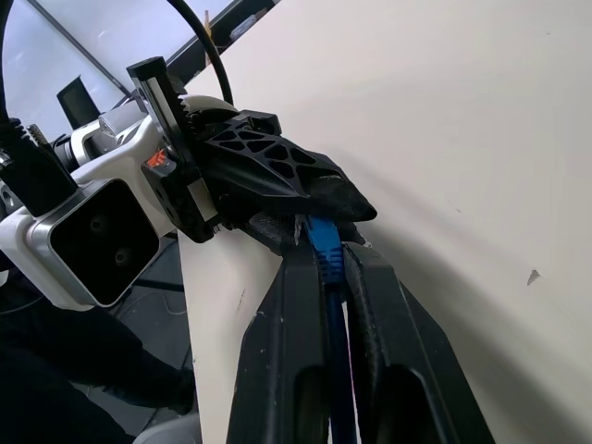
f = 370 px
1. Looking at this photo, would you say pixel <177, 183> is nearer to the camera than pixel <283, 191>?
no
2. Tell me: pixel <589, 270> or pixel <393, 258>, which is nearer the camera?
Should be pixel <589, 270>.
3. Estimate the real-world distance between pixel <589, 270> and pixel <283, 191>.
Straight line: 0.114 metres.
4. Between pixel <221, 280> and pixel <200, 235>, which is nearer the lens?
Pixel <200, 235>, it seems.
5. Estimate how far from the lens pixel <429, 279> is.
I'd estimate 0.167 metres.
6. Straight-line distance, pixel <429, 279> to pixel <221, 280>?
Roughly 0.148 metres in a straight line.
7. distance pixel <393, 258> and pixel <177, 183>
Around 0.110 metres, point to point.
